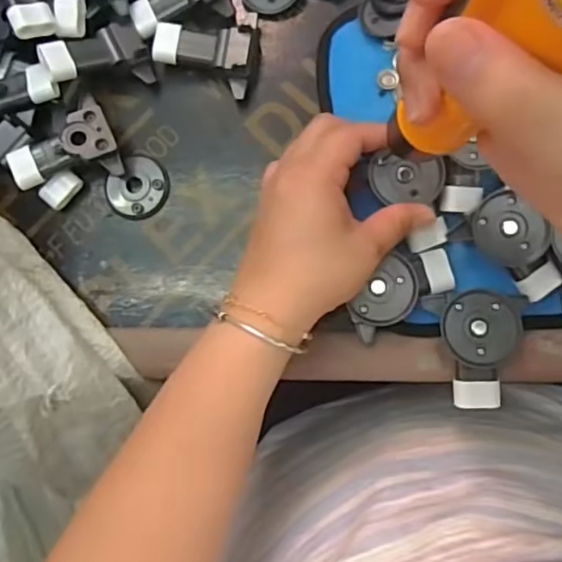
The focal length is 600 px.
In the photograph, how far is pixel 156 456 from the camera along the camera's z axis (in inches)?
11.78

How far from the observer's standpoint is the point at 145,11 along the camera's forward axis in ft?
1.234

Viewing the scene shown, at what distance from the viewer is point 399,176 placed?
346 mm

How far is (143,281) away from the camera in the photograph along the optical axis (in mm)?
385

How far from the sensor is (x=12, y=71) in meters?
0.382

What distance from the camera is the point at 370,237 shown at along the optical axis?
31.3cm

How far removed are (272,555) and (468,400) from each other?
5.81 inches

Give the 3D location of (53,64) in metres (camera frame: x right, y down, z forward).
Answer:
(-0.139, -0.133, 0.351)

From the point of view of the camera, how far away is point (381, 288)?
1.126 feet

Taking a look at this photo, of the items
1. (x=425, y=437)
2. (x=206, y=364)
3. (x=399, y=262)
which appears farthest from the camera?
(x=425, y=437)

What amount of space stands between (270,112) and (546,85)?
25.5 cm

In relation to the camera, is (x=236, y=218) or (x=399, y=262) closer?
(x=399, y=262)

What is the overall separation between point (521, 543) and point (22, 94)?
1.237 ft

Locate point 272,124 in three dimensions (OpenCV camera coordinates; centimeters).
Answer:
(-0.6, -10.3, 38.3)

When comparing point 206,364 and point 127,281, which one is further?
point 127,281

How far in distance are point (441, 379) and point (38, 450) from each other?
0.790ft

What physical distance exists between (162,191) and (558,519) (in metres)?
0.290

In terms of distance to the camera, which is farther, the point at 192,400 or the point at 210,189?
the point at 210,189

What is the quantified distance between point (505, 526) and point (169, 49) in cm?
33.0

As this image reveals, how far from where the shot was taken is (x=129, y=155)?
39.2 cm

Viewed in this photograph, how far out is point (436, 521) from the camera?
31.9 cm

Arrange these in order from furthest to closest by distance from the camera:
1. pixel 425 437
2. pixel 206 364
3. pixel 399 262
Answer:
pixel 425 437 → pixel 399 262 → pixel 206 364

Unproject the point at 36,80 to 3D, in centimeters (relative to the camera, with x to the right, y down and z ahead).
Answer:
(-15.4, -12.7, 36.3)
